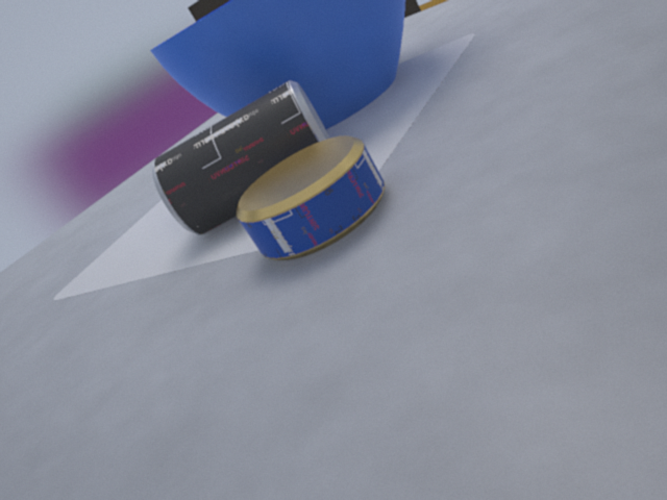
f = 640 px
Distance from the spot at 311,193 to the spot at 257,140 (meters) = 0.119
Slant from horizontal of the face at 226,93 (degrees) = 67
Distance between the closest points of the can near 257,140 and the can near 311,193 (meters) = 0.029
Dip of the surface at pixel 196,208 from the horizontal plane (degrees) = 79
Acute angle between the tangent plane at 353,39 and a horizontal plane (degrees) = 65
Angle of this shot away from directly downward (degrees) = 67
